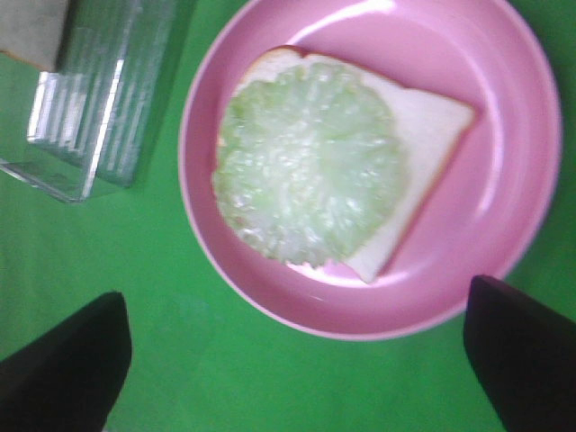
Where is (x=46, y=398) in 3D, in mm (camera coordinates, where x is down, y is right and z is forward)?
(35, -43, 81)

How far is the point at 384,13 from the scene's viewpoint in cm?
25.1

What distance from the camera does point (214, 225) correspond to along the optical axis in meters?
0.286

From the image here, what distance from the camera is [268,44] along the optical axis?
274mm

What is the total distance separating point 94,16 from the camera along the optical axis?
344 millimetres

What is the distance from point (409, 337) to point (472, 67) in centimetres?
15.5

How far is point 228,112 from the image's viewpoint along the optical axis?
0.895 ft

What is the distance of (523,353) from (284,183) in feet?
0.589

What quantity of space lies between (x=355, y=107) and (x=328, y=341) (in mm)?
149

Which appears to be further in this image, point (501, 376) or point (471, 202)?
point (471, 202)

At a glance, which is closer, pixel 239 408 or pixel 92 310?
pixel 92 310

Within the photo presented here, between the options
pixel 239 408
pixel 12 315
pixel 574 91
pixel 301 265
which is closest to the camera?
pixel 574 91

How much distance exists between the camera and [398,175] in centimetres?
23.7

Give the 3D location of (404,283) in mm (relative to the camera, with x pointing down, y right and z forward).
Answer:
(47, 67, 258)

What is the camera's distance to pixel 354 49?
26.0 cm

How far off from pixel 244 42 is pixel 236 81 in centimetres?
2.3

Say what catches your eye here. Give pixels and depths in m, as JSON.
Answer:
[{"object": "lettuce", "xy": [311, 175], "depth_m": 0.253}]

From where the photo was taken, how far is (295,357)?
0.299 meters
